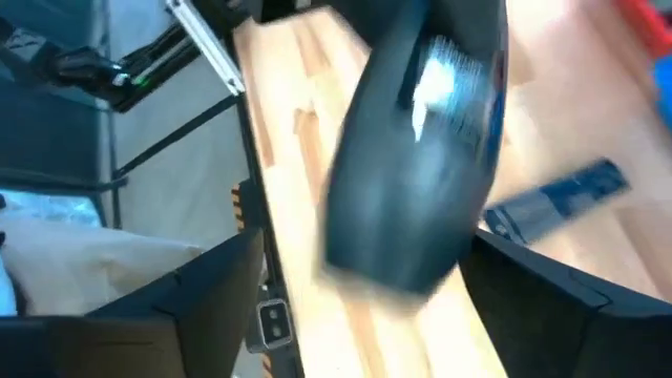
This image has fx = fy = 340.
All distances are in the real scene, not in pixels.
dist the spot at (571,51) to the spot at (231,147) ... 144.1 cm
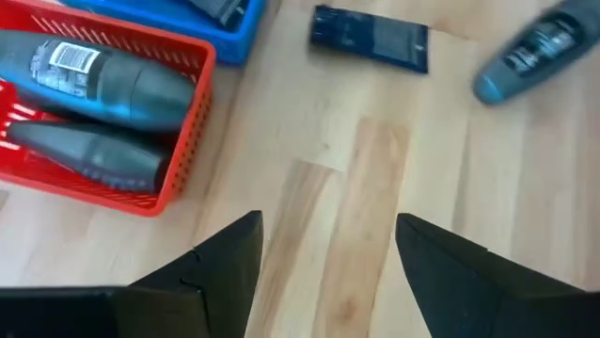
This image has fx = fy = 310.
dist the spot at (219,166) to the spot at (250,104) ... 5.6 cm
